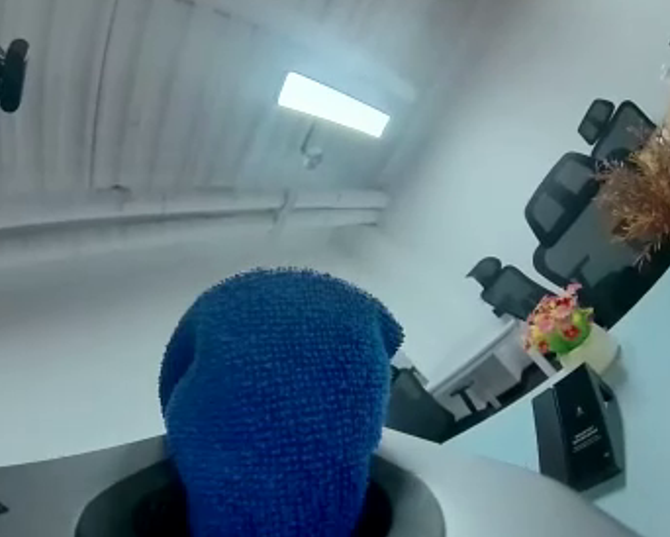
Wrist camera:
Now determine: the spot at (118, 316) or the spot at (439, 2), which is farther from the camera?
The spot at (439, 2)

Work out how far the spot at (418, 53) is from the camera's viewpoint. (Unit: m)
Around 3.22 m

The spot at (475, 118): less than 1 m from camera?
Nope

